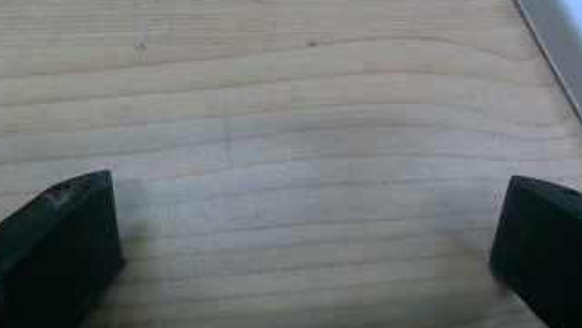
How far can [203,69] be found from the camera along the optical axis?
0.119 m

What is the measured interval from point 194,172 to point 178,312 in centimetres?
3.6

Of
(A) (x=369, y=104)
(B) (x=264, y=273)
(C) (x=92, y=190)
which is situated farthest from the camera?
(A) (x=369, y=104)

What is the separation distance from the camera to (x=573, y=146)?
115mm

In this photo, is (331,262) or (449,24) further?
(449,24)

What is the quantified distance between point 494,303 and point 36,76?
0.141m

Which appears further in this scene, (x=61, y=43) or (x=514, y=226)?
(x=61, y=43)

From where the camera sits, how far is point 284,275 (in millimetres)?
93

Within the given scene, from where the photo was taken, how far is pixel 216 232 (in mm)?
97

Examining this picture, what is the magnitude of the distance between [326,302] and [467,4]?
0.368ft

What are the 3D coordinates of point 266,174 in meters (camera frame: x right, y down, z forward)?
(-0.007, 0.003, 0.105)

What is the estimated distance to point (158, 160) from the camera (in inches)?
4.12

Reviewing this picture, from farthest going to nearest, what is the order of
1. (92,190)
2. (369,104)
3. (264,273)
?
1. (369,104)
2. (264,273)
3. (92,190)

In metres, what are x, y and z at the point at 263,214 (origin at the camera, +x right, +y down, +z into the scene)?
(-0.007, 0.013, 0.100)

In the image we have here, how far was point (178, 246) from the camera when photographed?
9.5 cm

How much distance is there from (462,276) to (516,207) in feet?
0.079

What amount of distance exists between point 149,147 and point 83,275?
1.73 inches

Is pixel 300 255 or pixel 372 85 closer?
pixel 300 255

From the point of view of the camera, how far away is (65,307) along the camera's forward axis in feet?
0.215

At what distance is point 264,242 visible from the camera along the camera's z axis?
3.80 inches

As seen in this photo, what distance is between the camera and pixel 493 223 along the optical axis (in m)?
0.103

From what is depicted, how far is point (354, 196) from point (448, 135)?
34 millimetres

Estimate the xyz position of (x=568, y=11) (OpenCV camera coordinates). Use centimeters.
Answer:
(8.8, -4.9, 13.0)
